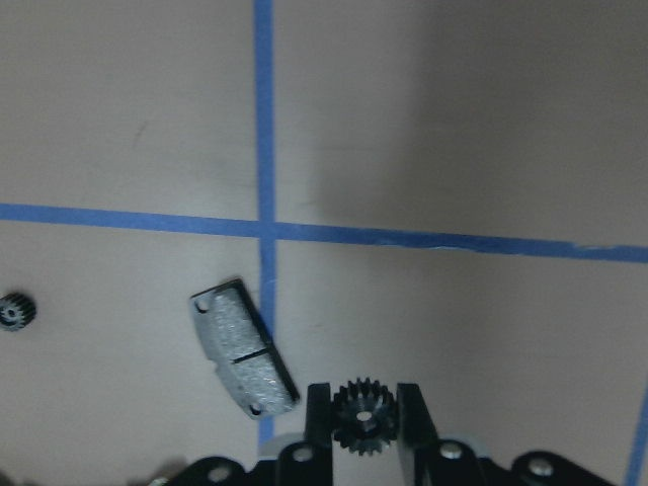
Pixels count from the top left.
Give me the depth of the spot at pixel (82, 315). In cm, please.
About 28.8 cm
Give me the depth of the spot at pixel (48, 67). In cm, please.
About 25.2 cm
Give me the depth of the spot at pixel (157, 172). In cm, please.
About 26.5 cm
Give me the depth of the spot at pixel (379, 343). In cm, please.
About 28.8 cm
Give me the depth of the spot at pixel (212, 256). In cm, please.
About 27.7 cm
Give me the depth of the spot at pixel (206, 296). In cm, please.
About 27.9 cm
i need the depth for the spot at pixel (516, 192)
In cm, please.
About 26.3 cm
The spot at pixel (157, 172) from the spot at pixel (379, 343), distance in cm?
About 16.5 cm
